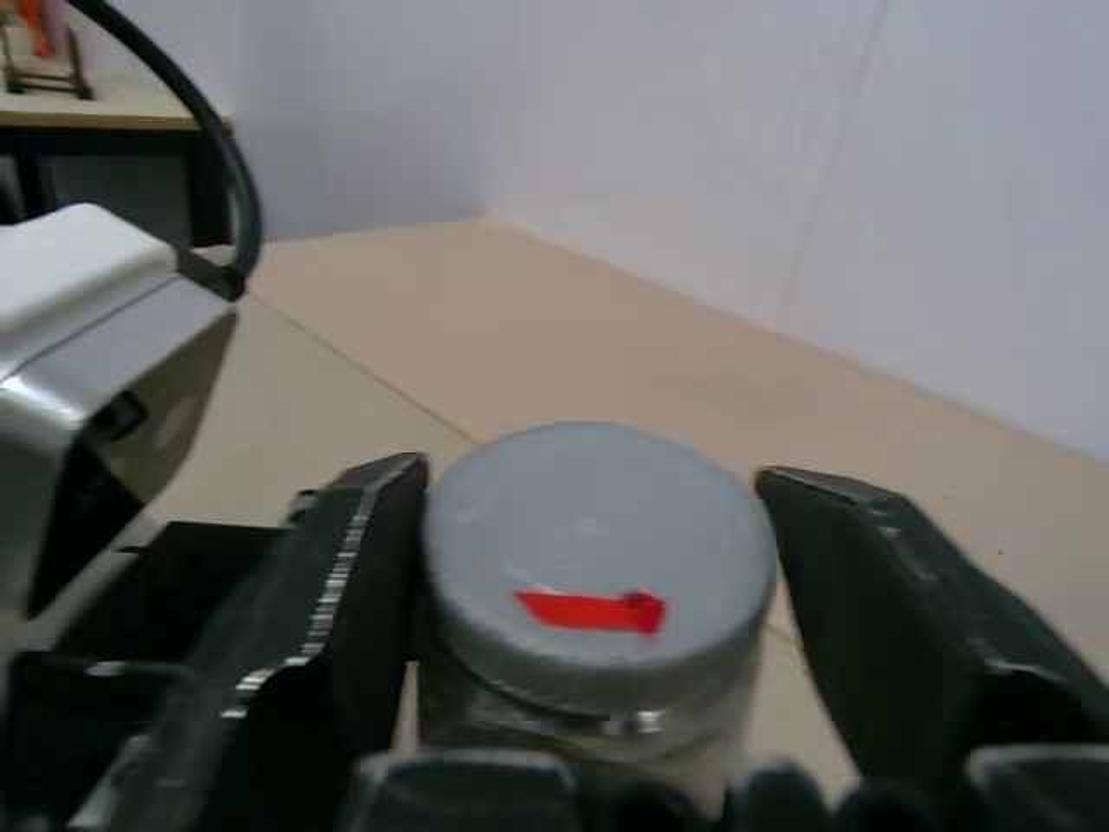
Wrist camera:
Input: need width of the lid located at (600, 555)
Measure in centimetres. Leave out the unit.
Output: 4.1
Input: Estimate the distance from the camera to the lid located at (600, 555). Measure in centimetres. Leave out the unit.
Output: 8.3
